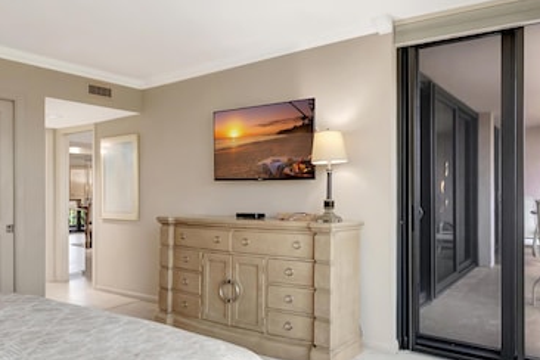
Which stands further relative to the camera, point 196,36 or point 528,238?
point 196,36

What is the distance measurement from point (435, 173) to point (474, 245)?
1.29 m

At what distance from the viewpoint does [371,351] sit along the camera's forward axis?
3.29m

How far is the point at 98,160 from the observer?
228 inches

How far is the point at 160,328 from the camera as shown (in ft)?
6.12

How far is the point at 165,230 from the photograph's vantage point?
4129 millimetres

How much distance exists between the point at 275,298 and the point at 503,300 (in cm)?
164

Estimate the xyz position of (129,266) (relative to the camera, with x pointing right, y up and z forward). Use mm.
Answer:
(-1671, -1040, 5348)

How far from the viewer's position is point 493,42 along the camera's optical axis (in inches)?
123

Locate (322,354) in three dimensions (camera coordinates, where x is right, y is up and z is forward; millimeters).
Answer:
(373, -1224, 2994)

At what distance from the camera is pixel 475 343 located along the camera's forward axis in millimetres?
3198

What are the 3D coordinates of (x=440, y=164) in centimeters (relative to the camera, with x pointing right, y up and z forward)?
(157, 14, 387)

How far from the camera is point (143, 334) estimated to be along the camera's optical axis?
178 centimetres

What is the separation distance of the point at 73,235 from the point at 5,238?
844cm

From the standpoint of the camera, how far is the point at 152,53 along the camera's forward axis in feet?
13.9

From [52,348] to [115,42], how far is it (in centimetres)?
295

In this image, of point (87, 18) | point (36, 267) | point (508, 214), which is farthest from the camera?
point (36, 267)

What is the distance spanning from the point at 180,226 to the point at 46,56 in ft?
6.89

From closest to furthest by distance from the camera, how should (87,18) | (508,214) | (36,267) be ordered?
(508,214) → (87,18) → (36,267)

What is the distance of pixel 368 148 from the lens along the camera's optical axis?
11.2ft

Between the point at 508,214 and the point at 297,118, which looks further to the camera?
the point at 297,118

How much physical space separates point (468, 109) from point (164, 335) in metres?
3.55
